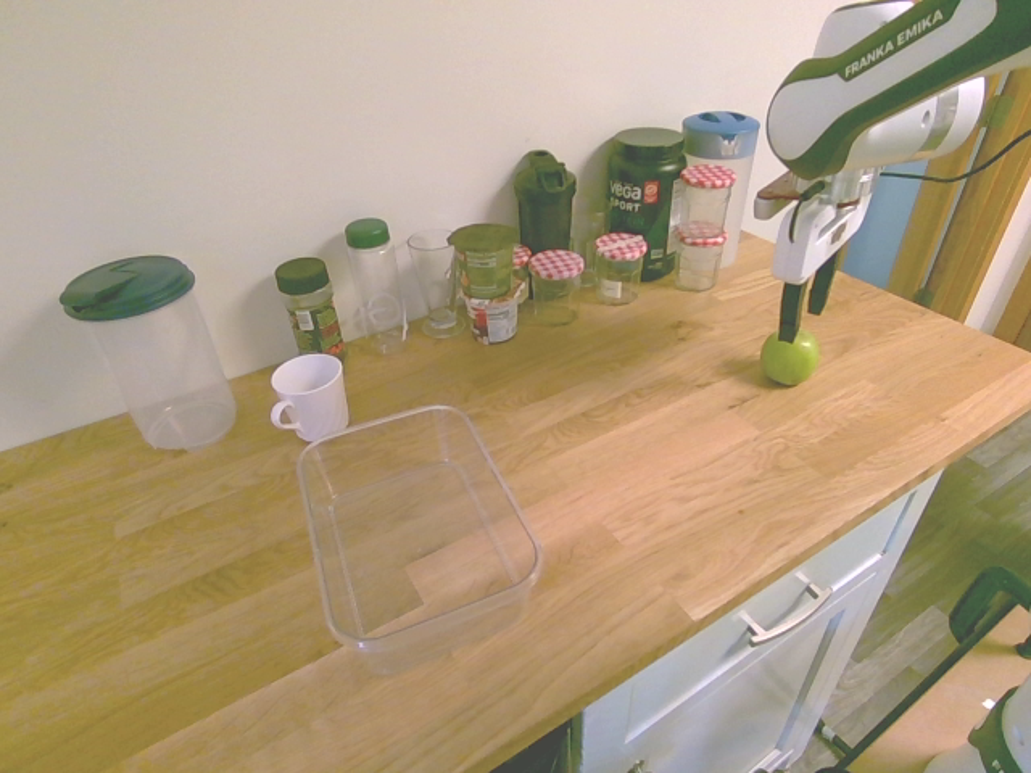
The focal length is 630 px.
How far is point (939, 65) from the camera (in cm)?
41.9
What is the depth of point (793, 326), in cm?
74.4
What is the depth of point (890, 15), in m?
0.562
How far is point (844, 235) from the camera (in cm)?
73.3
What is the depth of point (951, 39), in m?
0.410
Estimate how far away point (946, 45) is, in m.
0.413
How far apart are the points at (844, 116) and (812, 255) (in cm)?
19.5
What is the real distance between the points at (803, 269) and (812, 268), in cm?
3.1
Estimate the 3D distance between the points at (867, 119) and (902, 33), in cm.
6.1
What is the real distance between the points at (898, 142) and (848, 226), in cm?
20.7
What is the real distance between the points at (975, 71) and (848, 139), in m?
0.102
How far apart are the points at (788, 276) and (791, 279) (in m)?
0.005
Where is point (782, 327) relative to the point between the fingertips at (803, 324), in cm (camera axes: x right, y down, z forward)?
-4.0, 0.7, -3.3
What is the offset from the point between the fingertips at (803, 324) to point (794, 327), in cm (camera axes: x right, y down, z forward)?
-3.0, 0.8, -4.5
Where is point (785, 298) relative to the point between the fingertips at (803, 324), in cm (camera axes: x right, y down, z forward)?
-4.8, -2.4, -6.1
